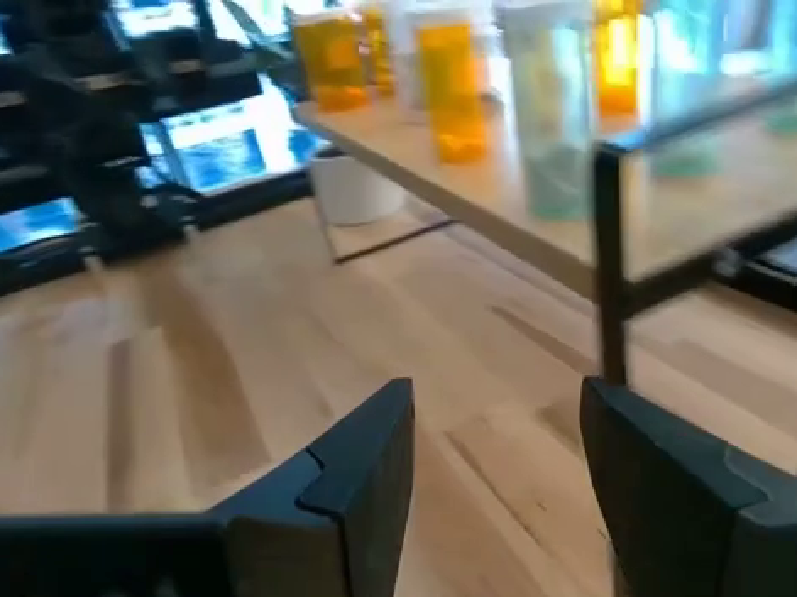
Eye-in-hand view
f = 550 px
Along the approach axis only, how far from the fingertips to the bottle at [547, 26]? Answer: 8.7 cm from the fingertips.
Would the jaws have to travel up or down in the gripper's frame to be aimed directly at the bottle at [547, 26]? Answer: The gripper should go up.
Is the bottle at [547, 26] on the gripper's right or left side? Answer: Right, as far as I can tell.
